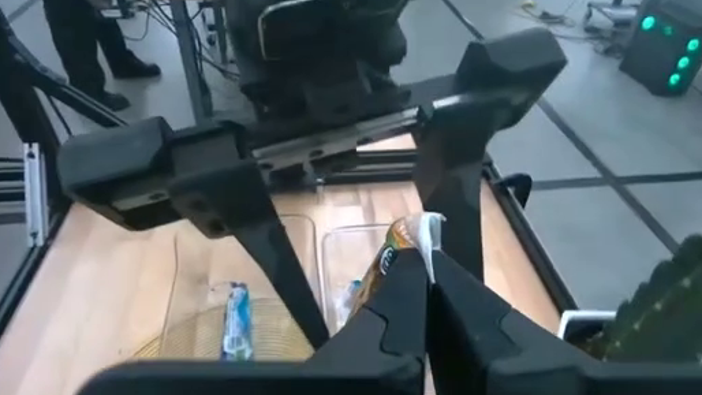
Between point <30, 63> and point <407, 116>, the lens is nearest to point <407, 116>.
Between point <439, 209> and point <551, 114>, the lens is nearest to point <439, 209>.
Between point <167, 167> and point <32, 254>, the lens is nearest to point <167, 167>.
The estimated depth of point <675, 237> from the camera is 193.1 cm.
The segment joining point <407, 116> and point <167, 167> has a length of 9.2 cm.
